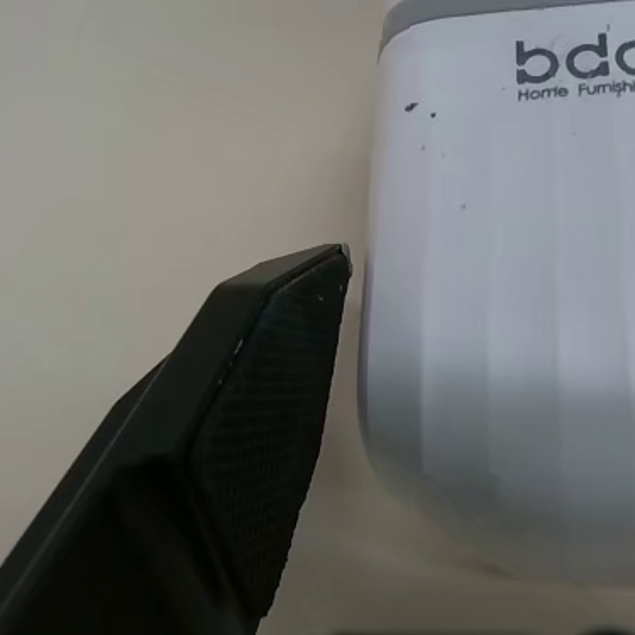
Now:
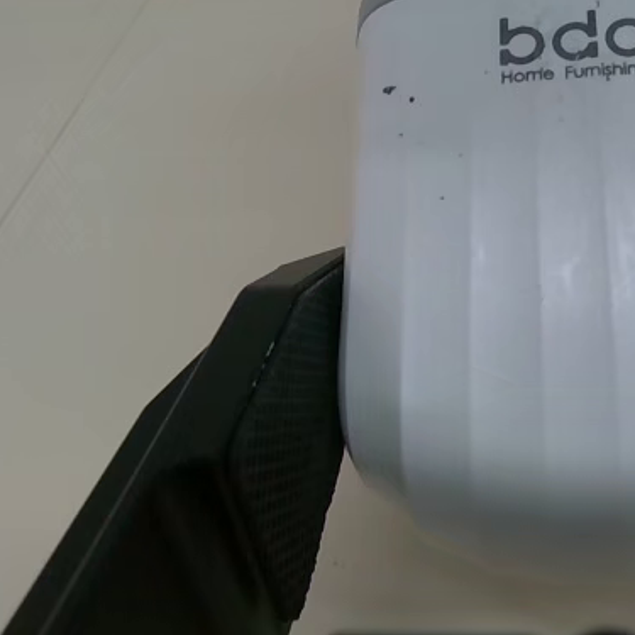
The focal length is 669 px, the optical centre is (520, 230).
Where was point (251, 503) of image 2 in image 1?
on the gripper
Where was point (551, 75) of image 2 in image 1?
moved
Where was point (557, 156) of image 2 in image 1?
moved
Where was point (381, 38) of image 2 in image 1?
moved
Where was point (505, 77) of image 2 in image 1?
moved
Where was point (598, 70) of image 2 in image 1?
moved
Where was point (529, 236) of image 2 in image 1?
moved
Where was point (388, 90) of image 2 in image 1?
moved
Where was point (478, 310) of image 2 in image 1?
moved
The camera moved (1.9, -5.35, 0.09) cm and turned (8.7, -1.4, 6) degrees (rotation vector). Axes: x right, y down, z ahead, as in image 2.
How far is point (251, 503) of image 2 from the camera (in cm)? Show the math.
In image 1: it moves with the camera, so can't triangulate
Estimated depth ≈ 6.1 cm
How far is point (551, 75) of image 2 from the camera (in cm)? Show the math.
In image 1: it moved, so can't triangulate
Estimated depth ≈ 8.6 cm
